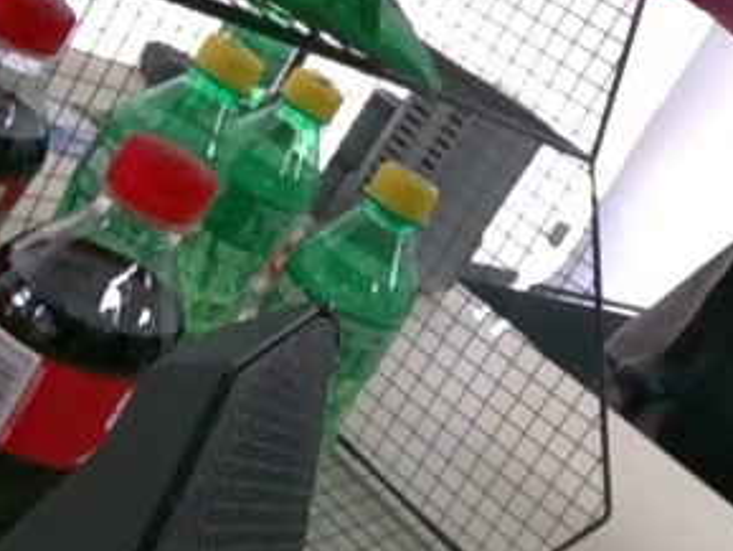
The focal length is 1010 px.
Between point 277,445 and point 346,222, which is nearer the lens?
Going with point 277,445.
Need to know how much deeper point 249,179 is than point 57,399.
Around 18.7 cm deeper.
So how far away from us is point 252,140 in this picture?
It's about 48.9 cm away.
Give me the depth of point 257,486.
It's roughly 8.3 cm from the lens.
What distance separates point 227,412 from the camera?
Close to 7.8 cm.
